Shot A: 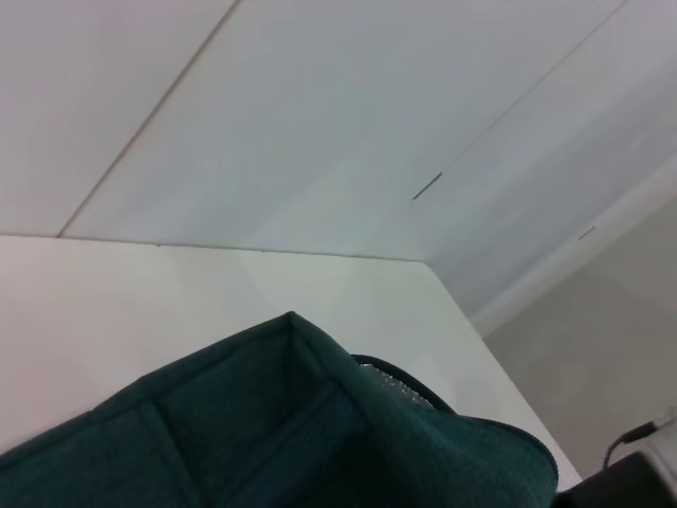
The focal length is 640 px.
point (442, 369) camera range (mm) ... 742
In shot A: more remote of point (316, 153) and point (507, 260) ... point (507, 260)
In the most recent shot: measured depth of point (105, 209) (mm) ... 441
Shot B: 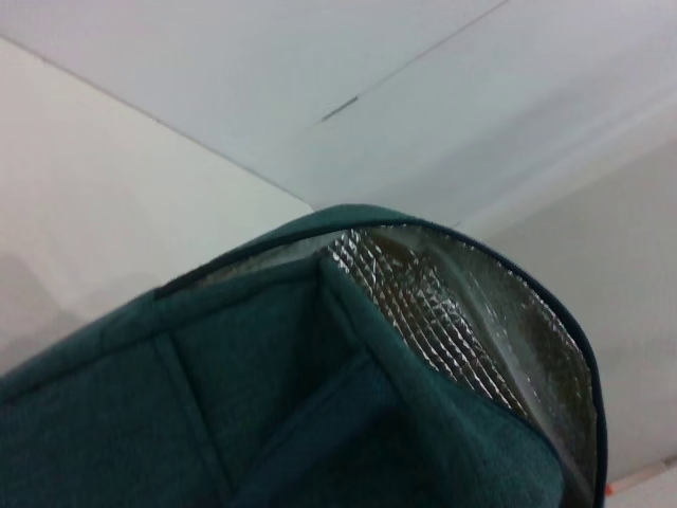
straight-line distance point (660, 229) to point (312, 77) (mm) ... 1201
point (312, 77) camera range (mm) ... 596
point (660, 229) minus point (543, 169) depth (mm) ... 249
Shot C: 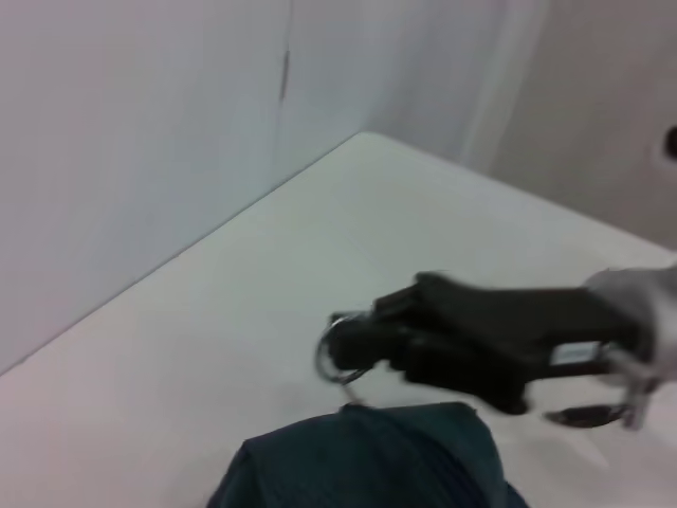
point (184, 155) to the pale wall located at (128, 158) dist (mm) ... 61
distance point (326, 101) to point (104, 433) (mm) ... 407
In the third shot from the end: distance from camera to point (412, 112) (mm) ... 547
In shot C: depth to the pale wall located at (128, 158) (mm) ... 451
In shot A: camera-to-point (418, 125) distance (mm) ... 573
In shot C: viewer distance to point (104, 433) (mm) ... 421
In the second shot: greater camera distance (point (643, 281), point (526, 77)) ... point (643, 281)
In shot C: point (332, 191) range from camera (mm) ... 685
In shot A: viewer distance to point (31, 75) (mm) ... 321
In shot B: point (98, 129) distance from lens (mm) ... 458
